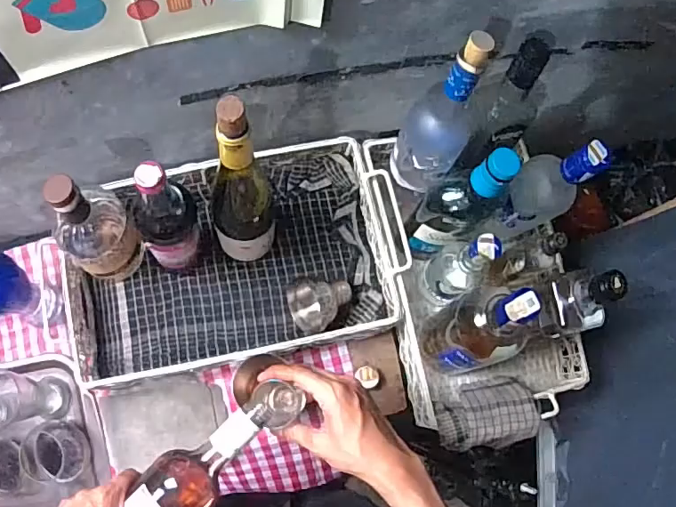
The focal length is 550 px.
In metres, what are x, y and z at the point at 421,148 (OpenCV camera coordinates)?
(0.096, -0.120, 0.614)

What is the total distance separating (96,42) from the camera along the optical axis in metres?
0.420

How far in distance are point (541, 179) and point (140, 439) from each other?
0.585 metres

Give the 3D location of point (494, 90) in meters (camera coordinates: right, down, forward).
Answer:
(0.187, -0.194, 0.612)

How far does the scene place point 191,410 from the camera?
0.673 metres

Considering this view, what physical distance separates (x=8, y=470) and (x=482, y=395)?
670mm

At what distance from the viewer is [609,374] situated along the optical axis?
74.6cm

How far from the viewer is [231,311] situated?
718 millimetres

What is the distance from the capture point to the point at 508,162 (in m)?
0.510

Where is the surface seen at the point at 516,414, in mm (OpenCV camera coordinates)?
(229, 196, 645)

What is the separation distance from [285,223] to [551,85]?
436mm

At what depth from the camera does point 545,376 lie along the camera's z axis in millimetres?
754

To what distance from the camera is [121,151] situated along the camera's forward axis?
63.2 cm

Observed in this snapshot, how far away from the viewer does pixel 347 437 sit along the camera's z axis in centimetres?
46.9

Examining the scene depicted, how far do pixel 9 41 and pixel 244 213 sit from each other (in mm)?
302

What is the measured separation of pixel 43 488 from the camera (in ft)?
2.124
